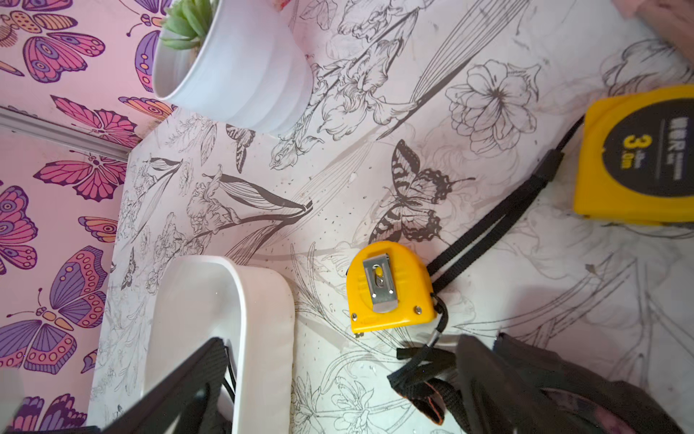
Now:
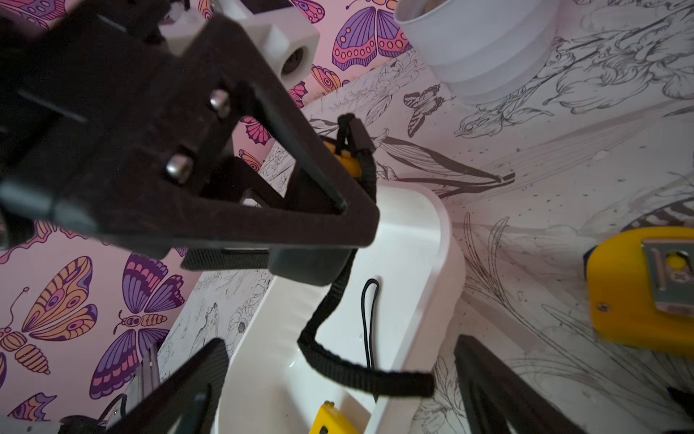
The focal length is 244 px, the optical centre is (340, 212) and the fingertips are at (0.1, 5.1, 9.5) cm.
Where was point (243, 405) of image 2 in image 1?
out of view
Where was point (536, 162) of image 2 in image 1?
[322, 188]
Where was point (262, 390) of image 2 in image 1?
out of view
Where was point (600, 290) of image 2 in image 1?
[352, 303]
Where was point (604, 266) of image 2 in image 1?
[352, 283]
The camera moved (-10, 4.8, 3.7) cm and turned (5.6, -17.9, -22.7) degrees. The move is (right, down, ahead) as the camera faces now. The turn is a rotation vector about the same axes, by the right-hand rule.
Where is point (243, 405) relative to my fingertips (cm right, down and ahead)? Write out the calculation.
Same point in image 1: out of view, so can't triangulate
Estimated depth ≈ 22.5 cm
Right of the camera ≈ -9.0 cm
Down from the camera ≈ 16.6 cm
From the fingertips = (right, down, depth) − fingertips = (-9.0, 16.6, 22.5) − (0.1, 5.1, 9.5) = (-9.1, 11.5, 13.0) cm
Would closing now pinch that exact spot? no
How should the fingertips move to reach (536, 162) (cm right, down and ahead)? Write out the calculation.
Same point in image 1: (322, 188)
Lens distortion: small
Corrected for the turn = (322, 188) rotated by (-5.6, 17.9, 22.7) degrees = (404, 221)
Disparity in x = 404 − 536 = -132 px
Pixels from centre = 404 − 340 = 64 px
Depth = (focal length × move right − pixels from centre × move ahead) / disparity = (244 × (-10) − 64 × 3.7) / (-132) = (-2440 − 236.8) / (-132) = -2676.8 / (-132) = 20.3 cm
Right of the camera ≈ 16.3 cm
Down from the camera ≈ -3.9 cm
From the fingertips = (right, down, depth) − fingertips = (16.3, -3.9, 20.3) − (0.1, 5.1, 9.5) = (16.2, -9.0, 10.8) cm
Would closing now pinch that exact spot? no
